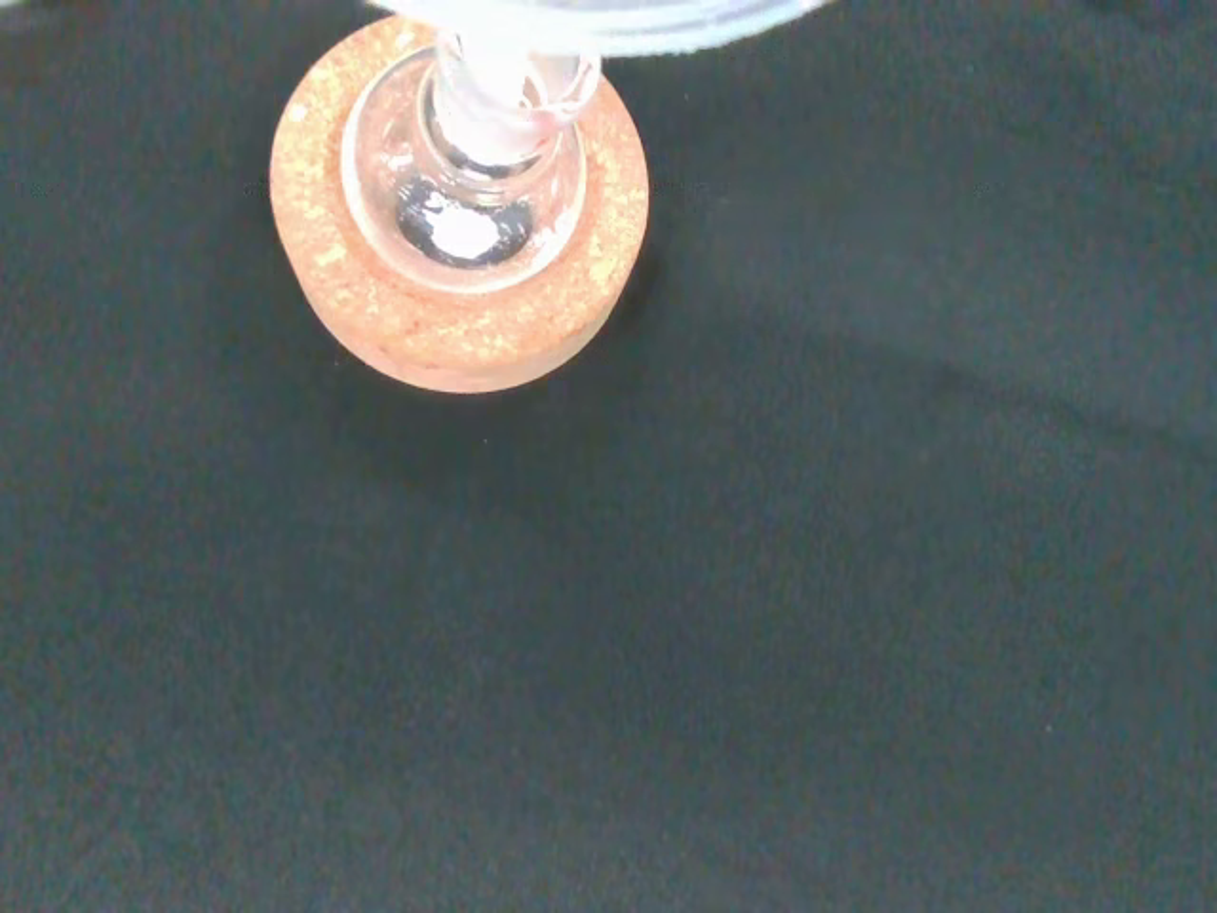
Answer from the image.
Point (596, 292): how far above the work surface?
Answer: 28 mm.
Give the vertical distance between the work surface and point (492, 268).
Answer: 29 mm.
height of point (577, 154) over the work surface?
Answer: 34 mm.
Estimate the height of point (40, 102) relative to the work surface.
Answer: 0 mm.
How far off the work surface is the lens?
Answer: 261 mm.
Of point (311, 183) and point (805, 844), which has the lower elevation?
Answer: Point (805, 844).
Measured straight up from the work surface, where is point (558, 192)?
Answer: 35 mm.
